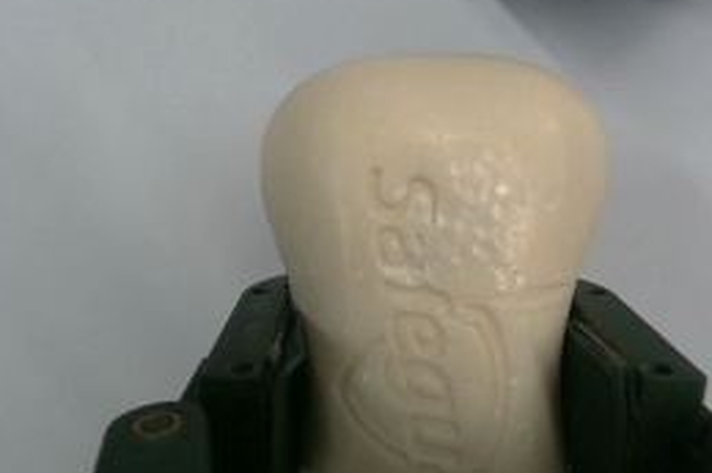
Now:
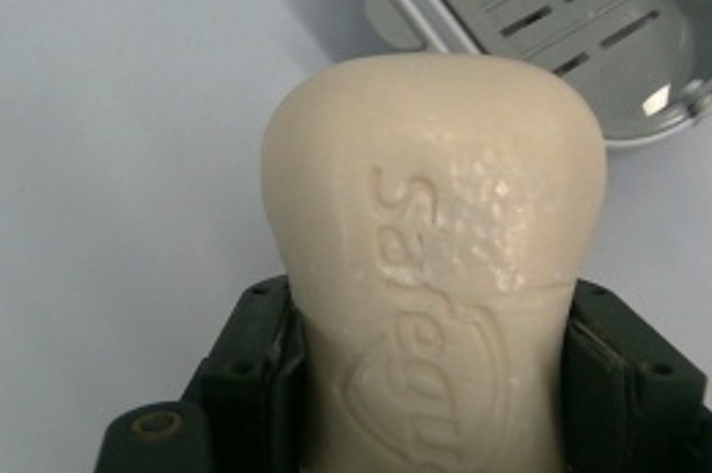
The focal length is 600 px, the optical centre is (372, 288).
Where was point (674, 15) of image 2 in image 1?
out of view
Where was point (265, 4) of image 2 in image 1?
out of view
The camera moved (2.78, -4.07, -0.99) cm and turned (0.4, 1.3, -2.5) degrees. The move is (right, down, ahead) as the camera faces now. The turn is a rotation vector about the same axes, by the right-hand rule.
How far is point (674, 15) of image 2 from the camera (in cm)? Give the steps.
Match in image 1: out of view, so can't triangulate
Depth by eye ≈ 19.2 cm
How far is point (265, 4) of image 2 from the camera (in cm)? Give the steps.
Match in image 1: out of view, so can't triangulate
Depth by eye ≈ 19.8 cm
